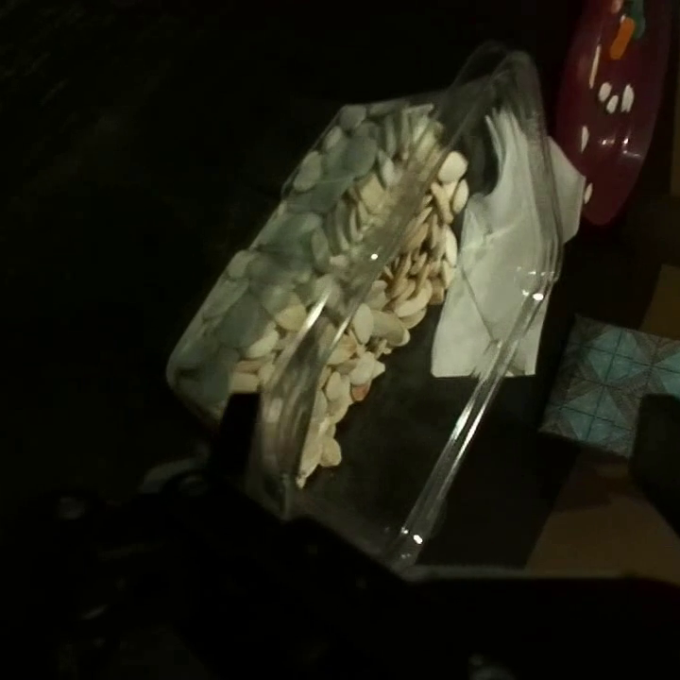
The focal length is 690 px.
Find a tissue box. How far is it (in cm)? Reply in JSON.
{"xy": [626, 365], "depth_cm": 56.5}
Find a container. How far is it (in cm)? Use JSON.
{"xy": [391, 154], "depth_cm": 24.6}
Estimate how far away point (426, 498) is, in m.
0.285
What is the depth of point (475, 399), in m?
0.302
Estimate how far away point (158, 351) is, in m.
0.224
